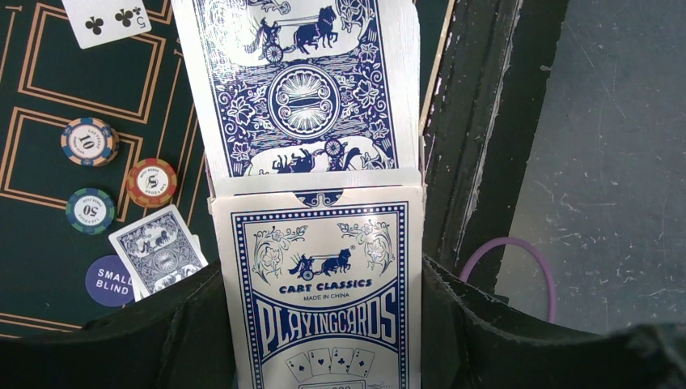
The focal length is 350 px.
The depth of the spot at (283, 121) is 4.1 inches.
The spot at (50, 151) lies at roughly 12.0 inches from the camera.
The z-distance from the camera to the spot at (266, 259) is 4.2 inches.
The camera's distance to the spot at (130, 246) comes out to 12.3 inches.
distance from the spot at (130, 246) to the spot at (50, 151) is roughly 4.2 inches
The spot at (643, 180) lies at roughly 14.5 inches from the camera.
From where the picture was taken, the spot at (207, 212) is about 12.7 inches away.
